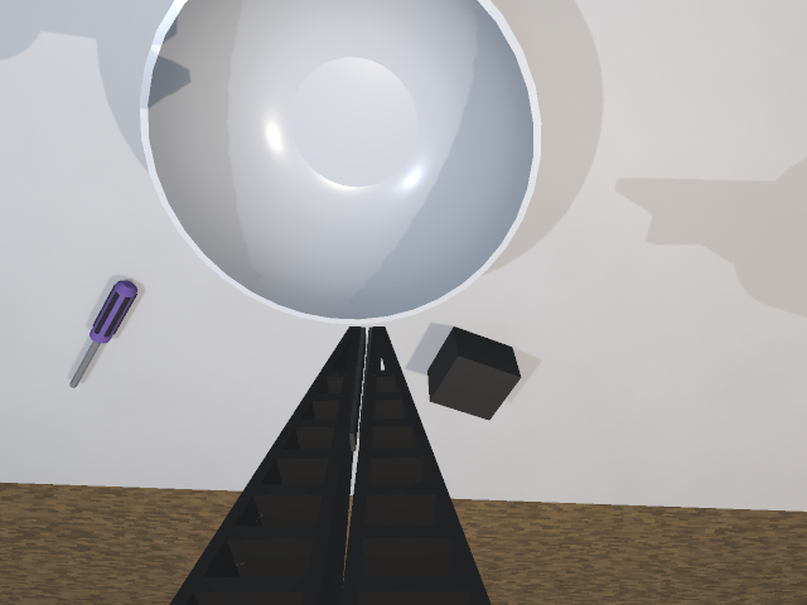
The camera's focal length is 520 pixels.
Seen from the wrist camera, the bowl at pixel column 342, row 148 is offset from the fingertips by 2cm to the left.
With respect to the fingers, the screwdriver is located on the left.
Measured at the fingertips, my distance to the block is 20cm.
